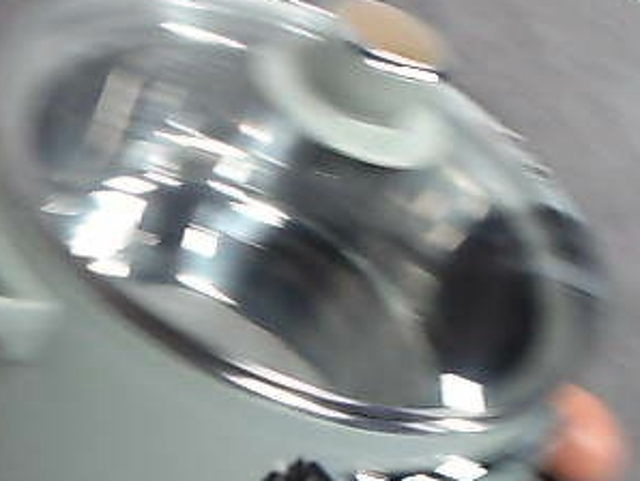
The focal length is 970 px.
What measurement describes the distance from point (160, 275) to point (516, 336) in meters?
0.18

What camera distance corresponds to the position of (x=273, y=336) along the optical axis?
47.4 cm

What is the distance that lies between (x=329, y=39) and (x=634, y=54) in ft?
2.62

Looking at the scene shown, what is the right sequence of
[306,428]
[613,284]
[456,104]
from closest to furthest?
[306,428] < [456,104] < [613,284]

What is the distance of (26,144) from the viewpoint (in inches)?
12.03

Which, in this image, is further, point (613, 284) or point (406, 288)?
point (613, 284)

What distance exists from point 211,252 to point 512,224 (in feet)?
0.48

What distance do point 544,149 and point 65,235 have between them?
1.868ft

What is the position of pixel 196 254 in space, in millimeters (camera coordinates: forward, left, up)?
(468, 60, -7)

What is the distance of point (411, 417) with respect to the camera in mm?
281

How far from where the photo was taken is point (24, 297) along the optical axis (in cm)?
27.6

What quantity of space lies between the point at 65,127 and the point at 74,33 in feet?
0.12

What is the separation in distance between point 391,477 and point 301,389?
0.05 metres

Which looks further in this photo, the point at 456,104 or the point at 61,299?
the point at 456,104

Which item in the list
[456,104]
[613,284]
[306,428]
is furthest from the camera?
[613,284]

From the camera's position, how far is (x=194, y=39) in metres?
0.41

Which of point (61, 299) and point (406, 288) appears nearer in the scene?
point (61, 299)

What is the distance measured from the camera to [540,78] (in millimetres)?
884

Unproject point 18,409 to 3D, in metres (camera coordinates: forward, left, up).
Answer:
(0.300, 0.094, -0.053)

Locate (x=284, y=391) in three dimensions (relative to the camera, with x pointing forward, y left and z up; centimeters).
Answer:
(26.7, 1.0, -4.2)

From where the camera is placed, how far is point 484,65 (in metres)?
0.85

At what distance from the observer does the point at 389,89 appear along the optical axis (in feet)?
1.01

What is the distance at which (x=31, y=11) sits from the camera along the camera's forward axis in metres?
0.35
